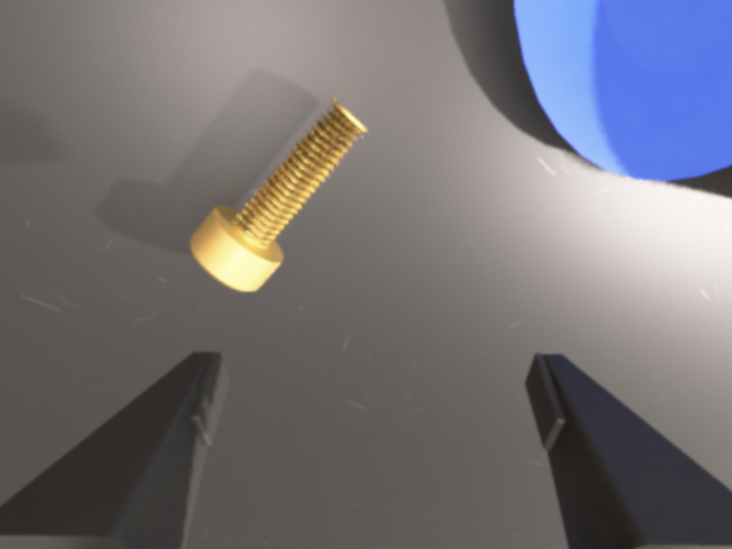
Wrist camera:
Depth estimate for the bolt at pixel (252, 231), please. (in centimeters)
16.2 centimetres
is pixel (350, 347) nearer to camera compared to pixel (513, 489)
yes
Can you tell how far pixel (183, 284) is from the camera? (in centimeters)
18.9 centimetres
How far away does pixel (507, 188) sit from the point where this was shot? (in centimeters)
20.3 centimetres
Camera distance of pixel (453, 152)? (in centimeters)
18.8 centimetres
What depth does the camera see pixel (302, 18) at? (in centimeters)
15.1 centimetres
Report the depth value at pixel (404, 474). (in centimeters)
29.0 centimetres
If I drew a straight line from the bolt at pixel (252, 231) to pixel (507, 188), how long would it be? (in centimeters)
11.3 centimetres
